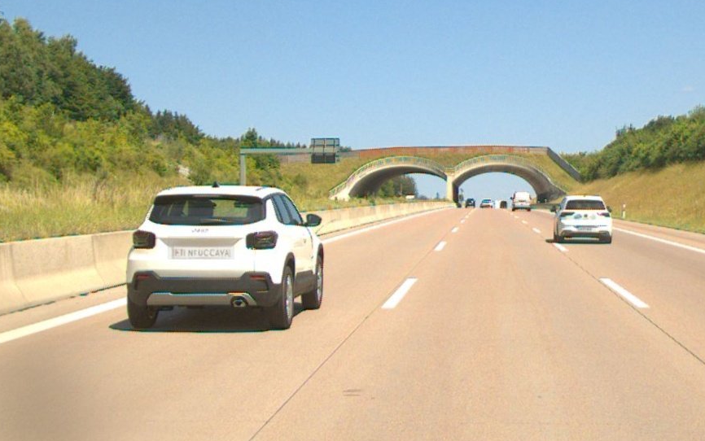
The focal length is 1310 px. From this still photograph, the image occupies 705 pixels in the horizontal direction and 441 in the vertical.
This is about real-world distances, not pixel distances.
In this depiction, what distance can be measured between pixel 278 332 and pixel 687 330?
4565 millimetres

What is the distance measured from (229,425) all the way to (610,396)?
2939mm

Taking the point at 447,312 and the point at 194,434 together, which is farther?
the point at 447,312

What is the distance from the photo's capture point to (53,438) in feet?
28.1

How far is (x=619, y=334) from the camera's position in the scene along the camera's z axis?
1419cm

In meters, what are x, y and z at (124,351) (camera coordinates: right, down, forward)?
(-2.16, 1.18, 12.96)

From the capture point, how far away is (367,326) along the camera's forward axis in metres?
15.2

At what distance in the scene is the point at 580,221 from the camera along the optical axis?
38985mm

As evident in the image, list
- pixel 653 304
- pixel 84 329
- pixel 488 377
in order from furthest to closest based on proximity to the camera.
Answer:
pixel 653 304
pixel 84 329
pixel 488 377

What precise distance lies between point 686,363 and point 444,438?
4251 millimetres

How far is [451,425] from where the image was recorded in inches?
339

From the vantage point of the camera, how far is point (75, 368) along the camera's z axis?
11.7 meters

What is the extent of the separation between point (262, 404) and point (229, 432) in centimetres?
112

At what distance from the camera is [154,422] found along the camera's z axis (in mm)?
9004

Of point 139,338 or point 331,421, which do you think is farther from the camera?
point 139,338

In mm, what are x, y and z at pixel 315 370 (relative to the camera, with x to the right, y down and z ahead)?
(-312, 1234, 11487)

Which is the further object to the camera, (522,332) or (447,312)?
(447,312)

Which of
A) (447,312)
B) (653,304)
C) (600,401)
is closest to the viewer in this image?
(600,401)

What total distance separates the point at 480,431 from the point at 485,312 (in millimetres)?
8499

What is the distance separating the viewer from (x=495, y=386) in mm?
10391

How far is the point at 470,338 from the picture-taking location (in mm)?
13921

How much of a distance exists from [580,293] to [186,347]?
8.44m

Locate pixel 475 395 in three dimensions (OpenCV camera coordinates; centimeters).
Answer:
(94, 127, 1005)
